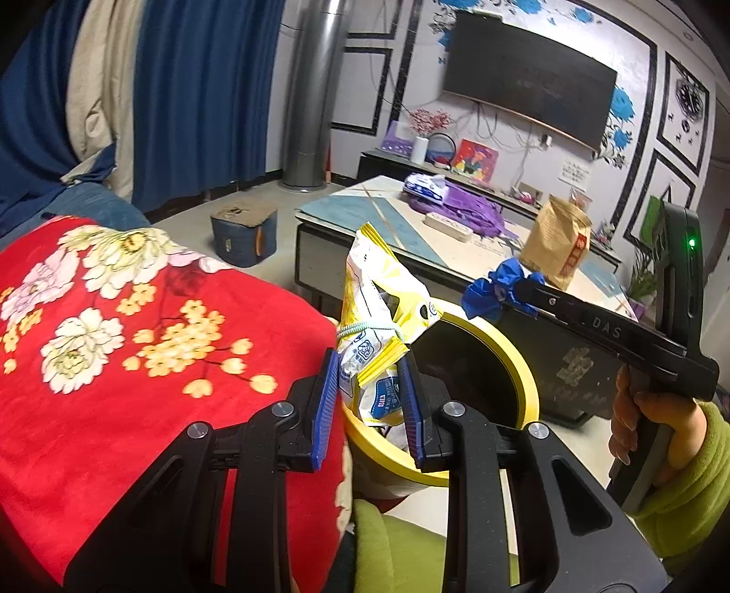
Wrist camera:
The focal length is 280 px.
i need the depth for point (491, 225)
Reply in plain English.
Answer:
It's about 0.94 m away.
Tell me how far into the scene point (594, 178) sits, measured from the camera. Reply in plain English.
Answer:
1.44 m from the camera.
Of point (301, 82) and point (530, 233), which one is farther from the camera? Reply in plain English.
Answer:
That would be point (301, 82).
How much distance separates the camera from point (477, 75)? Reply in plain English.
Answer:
It's roughly 1.45 m from the lens.
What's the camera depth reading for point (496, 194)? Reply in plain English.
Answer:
Roughly 1.61 m.
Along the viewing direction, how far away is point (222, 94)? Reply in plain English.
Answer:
1.39 m from the camera.
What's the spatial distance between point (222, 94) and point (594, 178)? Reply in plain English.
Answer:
Close to 2.74 m.
